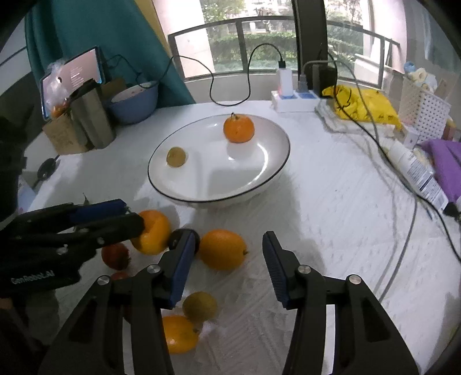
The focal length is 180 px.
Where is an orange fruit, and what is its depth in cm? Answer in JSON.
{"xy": [221, 249], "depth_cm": 12.3}
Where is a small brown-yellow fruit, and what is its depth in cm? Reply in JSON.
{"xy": [199, 306], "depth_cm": 10.3}
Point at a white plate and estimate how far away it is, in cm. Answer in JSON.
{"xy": [223, 172], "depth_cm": 21.1}
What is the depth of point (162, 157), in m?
0.231
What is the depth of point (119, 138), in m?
0.361
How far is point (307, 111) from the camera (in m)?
0.300
